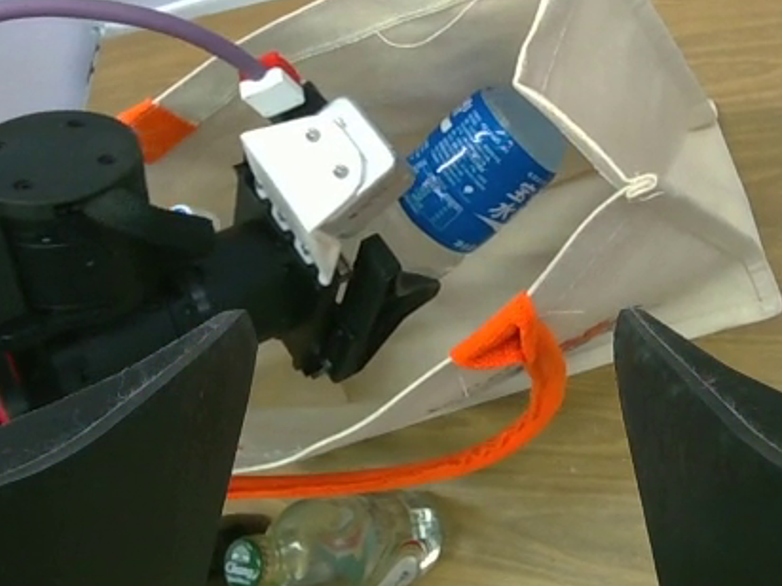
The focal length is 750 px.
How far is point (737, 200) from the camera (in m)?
0.472
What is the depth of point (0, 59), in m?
0.831
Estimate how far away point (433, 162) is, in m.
0.377
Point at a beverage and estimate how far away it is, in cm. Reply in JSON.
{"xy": [496, 150], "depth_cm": 36.3}
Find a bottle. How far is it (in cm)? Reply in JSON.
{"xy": [331, 552], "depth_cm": 42.3}
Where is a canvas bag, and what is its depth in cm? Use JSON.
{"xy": [555, 6], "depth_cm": 28.8}
